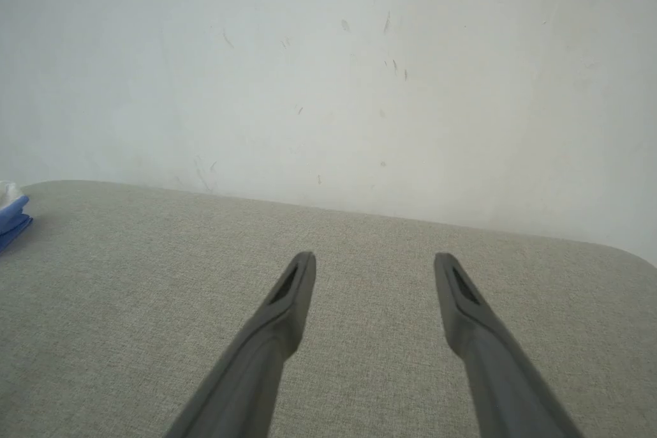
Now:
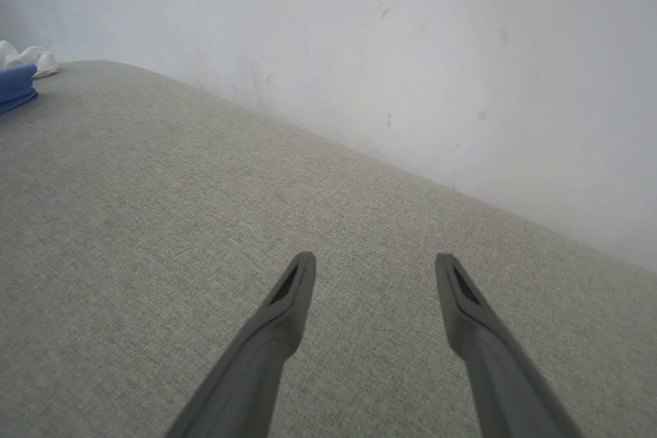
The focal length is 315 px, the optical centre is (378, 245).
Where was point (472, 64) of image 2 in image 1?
[367, 134]
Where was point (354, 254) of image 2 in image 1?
[337, 262]
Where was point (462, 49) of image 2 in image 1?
[358, 126]
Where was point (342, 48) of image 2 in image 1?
[272, 137]
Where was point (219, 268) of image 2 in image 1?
[263, 288]
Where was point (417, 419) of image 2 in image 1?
[400, 320]
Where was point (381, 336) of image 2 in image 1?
[369, 294]
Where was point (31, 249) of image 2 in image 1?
[132, 311]
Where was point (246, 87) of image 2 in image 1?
[189, 177]
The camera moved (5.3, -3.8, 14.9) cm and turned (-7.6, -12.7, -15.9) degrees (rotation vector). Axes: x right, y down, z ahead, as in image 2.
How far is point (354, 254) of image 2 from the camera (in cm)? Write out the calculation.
Same point in image 1: (337, 262)
Lens distortion: small
With the camera's turn undone = (337, 262) rotated by (7.6, 12.7, 15.9) degrees = (409, 218)
Shift in x = 409 − 354 = 55 px
Pixels from centre = 409 − 378 = 31 px
Depth = (focal length × move right − pixels from centre × move ahead) ÷ shift = (315 × 5.3 − 31 × 14.9) ÷ 55 = (1669.5 − 461.9) ÷ 55 = 1207.6 ÷ 55 = 22.0 cm
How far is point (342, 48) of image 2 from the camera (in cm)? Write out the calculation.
Same point in image 1: (272, 137)
Lens distortion: small
With the camera's turn undone = (272, 137) rotated by (7.6, 12.7, 15.9) degrees = (380, 77)
Shift in x = 380 − 342 = 38 px
Pixels from centre = 380 − 378 = 2 px
Depth = (focal length × move right − pixels from centre × move ahead) ÷ shift = (315 × 5.3 − 2 × 14.9) ÷ 38 = (1669.5 − 29.8) ÷ 38 = 1639.7 ÷ 38 = 43.1 cm
